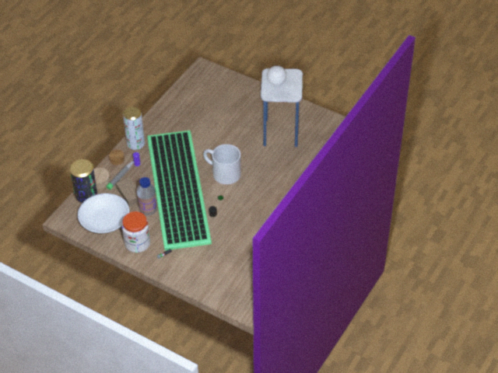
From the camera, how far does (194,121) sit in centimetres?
344.8

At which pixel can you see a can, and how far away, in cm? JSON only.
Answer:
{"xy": [83, 179], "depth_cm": 315.6}

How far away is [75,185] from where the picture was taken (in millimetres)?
3179

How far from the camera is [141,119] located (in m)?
3.30

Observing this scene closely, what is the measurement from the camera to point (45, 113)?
4.42 meters

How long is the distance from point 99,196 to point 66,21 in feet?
5.78

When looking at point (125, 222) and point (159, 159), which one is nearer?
point (125, 222)

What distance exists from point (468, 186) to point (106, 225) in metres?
1.55

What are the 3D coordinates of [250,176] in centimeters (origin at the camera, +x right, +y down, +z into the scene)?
(0.3, -3.1, 329.9)

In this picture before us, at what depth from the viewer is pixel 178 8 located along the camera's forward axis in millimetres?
4833

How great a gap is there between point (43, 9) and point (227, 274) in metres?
2.19

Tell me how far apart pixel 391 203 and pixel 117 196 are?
913 millimetres

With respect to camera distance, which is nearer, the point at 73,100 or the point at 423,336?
the point at 423,336

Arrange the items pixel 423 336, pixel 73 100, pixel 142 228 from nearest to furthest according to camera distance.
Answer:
pixel 142 228
pixel 423 336
pixel 73 100

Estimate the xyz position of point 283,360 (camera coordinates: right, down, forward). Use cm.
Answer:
(9.8, 49.3, 322.0)

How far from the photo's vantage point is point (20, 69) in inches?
180.62

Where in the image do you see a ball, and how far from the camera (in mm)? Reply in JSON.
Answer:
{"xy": [276, 75], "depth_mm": 3214}

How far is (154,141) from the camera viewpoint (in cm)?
337.0

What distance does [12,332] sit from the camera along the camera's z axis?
3.00 metres
